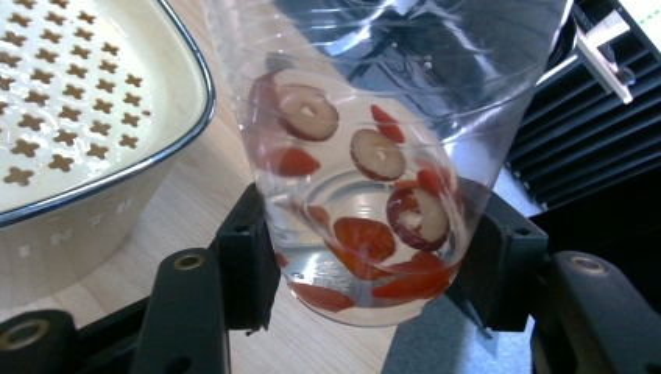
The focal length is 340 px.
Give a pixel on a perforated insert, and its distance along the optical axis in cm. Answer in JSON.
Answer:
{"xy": [70, 94], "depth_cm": 13.9}

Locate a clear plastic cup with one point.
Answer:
(367, 172)

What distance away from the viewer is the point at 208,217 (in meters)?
0.255

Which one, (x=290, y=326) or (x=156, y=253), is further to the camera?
(x=290, y=326)

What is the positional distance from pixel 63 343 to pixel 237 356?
7.63 inches

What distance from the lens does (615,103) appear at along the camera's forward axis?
163.8 cm

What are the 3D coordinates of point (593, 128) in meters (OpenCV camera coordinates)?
(1.363, -0.301, 1.741)

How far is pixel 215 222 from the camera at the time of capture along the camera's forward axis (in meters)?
0.257

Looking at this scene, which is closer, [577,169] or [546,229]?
[546,229]

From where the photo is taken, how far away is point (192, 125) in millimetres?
132

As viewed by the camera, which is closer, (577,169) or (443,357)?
(443,357)

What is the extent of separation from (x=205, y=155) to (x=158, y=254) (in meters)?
0.089

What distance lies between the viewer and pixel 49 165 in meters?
0.121

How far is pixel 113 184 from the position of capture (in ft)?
0.345

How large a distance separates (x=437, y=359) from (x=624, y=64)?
1.561 metres

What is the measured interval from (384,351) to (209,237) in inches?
6.84

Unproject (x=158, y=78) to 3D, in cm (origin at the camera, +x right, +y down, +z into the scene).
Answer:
(-8.0, -5.0, 15.7)

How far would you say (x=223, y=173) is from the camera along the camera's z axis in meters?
0.279

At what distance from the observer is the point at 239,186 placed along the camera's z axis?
282mm
